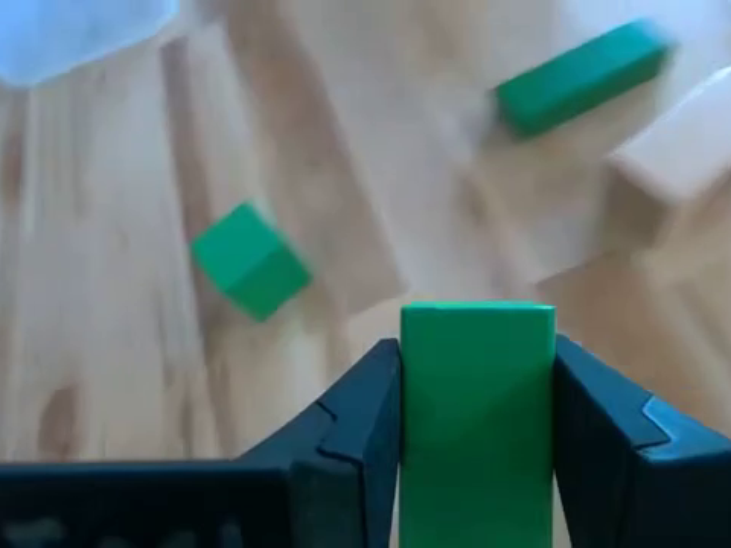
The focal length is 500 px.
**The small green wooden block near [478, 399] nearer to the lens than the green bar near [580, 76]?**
yep

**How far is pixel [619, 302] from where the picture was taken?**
approx. 6.7 in

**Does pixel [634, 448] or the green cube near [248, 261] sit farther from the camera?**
the green cube near [248, 261]

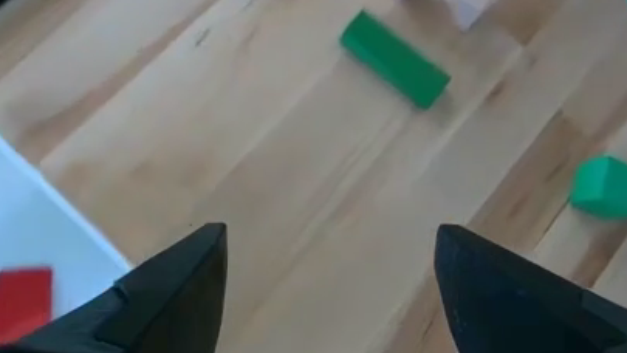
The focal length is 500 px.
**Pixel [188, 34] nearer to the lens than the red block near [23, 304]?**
nope

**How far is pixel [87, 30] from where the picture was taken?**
approx. 12.6 in

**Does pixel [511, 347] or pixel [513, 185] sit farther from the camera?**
pixel [513, 185]

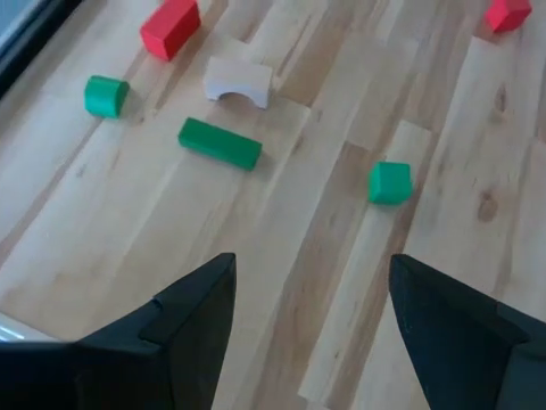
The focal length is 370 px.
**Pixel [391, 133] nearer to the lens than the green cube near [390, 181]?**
nope

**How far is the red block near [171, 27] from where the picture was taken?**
approx. 14.4 in

